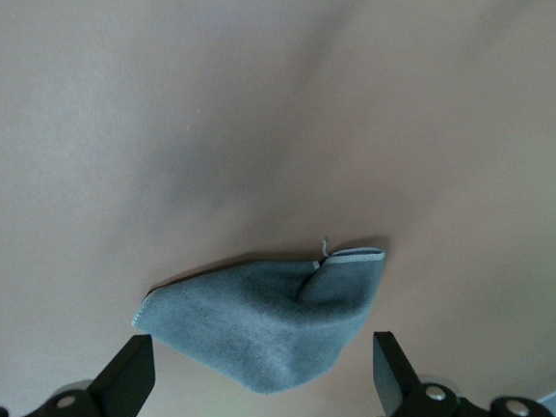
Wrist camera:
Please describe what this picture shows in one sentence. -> A crumpled blue-grey cloth lies on a plain, pale surface, with two black gripper fingers visible at the lower edge of the picture.
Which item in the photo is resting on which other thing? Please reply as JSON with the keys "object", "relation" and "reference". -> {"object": "blue-grey cloth", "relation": "on", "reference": "pale surface"}
Between the surface at (464,320) and the surface at (77,302), which is nearer the lens? Tell me briefly. -> The surface at (77,302) is closer.
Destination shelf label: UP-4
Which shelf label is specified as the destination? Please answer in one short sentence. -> The destination shelf label is UP-4.
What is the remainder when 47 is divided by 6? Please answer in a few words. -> The remainder is 5
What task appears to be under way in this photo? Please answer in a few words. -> Apparently picking up or handling a cloth
